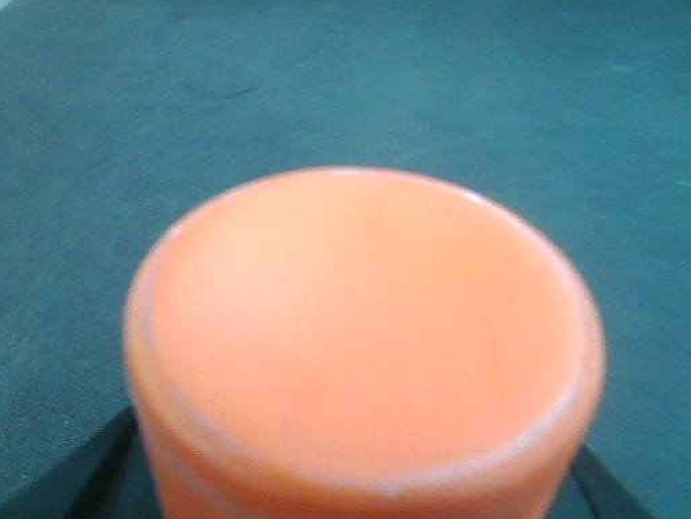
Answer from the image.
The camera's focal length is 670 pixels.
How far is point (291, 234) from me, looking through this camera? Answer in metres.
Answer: ~0.082 m
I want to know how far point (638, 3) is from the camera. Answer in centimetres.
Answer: ~51.1 cm
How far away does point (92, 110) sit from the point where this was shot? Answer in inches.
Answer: ~14.1 in
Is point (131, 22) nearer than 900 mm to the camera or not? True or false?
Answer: True
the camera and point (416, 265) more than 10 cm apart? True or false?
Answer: False
